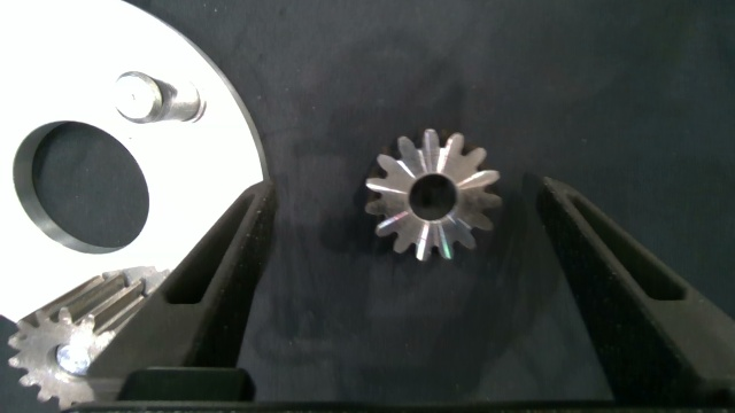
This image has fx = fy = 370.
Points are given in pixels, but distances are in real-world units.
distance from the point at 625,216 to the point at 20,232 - 23.1 cm
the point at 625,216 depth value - 13.9 cm
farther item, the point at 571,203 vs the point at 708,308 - the point at 571,203
